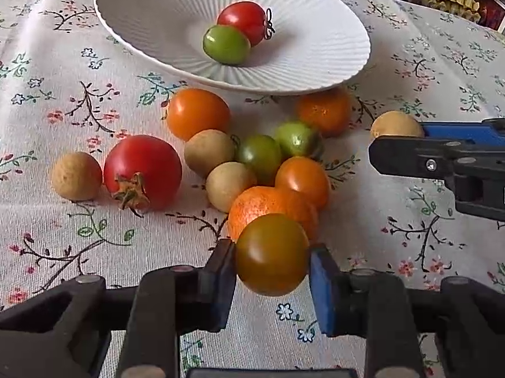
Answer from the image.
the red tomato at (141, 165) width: 4 cm.
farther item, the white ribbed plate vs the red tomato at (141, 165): The white ribbed plate.
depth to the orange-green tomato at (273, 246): 14 cm.
